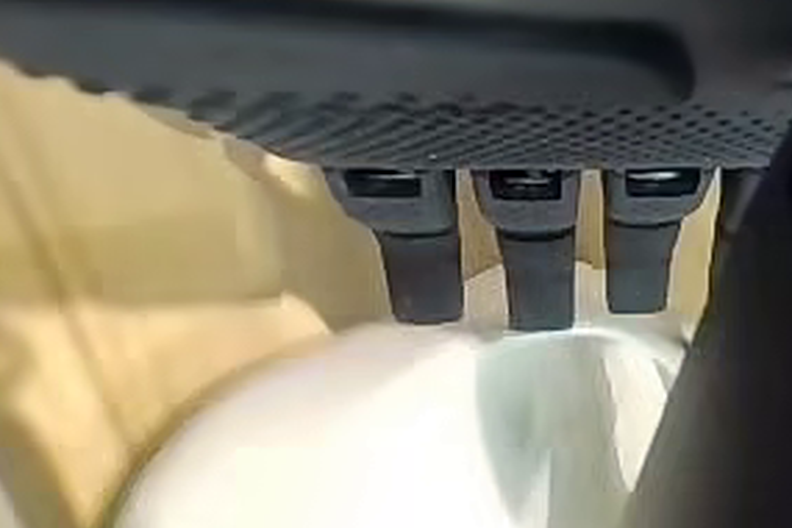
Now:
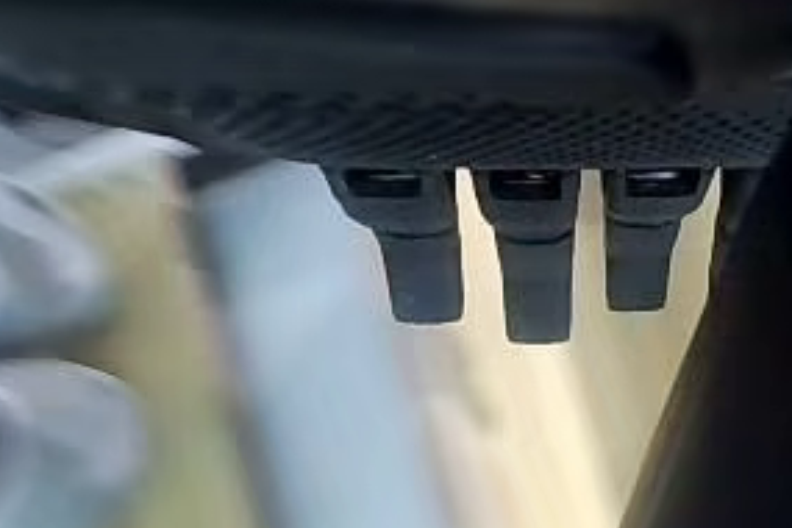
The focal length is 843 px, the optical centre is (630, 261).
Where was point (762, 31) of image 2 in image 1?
on the gripper
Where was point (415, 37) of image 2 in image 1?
on the gripper
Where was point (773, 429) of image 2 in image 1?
on the gripper
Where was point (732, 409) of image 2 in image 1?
on the gripper
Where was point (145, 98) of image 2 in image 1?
on the gripper
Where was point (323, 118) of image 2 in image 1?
on the gripper
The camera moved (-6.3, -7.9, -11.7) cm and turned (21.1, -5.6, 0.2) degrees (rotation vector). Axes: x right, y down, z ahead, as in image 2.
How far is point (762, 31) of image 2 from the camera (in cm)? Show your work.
Same point in image 1: it moves with the camera, so can't triangulate
Estimated depth ~ 6.5 cm
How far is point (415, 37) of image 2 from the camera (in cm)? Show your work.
Same point in image 1: it moves with the camera, so can't triangulate
Estimated depth ~ 6.5 cm
